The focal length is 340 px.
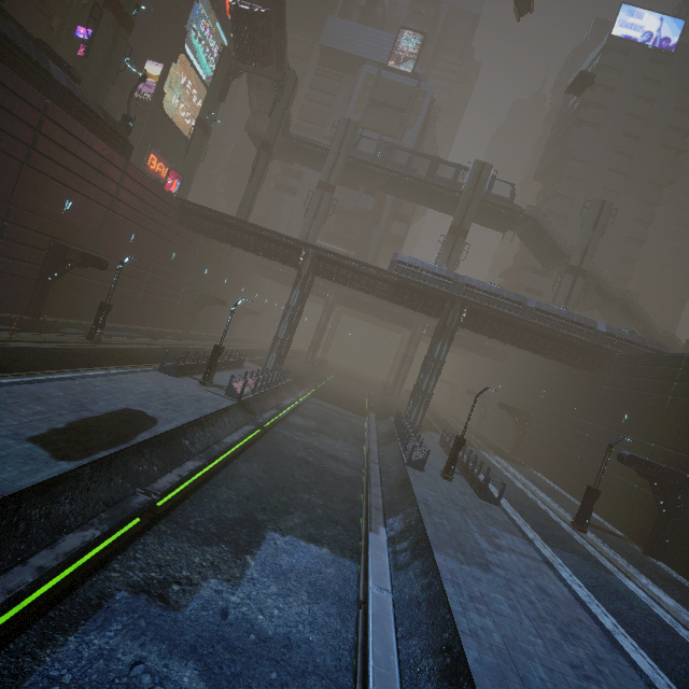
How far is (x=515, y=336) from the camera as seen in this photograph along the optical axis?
95.8ft

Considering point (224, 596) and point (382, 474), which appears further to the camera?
point (382, 474)

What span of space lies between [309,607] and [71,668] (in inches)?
186

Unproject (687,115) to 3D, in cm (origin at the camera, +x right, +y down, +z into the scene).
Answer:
(5247, -3501, 5272)

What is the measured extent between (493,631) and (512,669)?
37.5 inches

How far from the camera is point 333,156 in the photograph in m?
41.0

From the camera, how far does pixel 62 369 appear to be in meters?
14.8

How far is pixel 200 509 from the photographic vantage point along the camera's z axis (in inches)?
418

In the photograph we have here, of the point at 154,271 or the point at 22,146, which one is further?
the point at 154,271

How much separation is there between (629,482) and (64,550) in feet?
94.9

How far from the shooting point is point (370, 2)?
72688 mm

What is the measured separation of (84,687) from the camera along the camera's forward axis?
5336mm

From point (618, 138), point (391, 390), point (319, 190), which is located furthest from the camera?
point (618, 138)

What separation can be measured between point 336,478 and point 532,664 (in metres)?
10.2

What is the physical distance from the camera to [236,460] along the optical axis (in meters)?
14.8

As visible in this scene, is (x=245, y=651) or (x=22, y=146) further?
(x=22, y=146)

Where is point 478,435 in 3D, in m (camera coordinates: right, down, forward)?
(16.67, 11.31, 42.84)

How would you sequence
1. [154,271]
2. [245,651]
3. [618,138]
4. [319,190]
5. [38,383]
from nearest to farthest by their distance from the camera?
[245,651] < [38,383] < [154,271] < [319,190] < [618,138]

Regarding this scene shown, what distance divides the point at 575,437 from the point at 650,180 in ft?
160

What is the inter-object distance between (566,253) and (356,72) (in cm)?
4434

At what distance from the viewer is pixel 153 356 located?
2259 cm

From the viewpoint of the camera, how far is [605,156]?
2087 inches

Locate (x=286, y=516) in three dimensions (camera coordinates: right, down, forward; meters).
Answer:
(-2.00, 5.98, 11.99)
